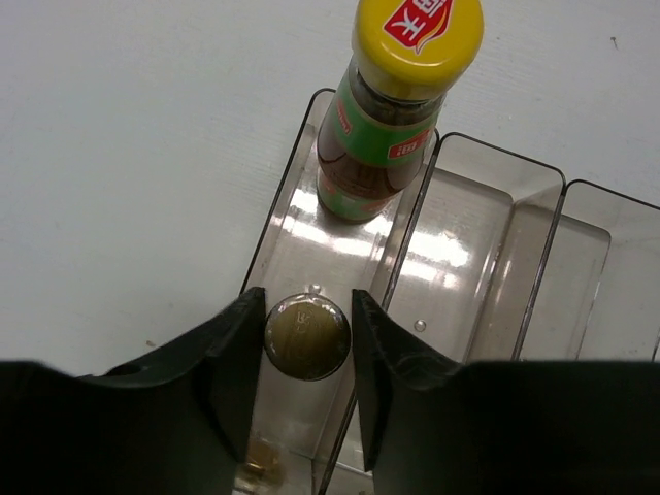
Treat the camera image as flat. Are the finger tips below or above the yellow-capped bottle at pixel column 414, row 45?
In the camera image, the finger tips are below the yellow-capped bottle at pixel column 414, row 45.
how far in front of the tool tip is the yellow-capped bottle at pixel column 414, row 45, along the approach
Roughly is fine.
Looks like 2 cm.
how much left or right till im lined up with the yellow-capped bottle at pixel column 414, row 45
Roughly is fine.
My estimate is 3 cm to the right.
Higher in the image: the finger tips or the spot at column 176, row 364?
The finger tips are higher in the image.
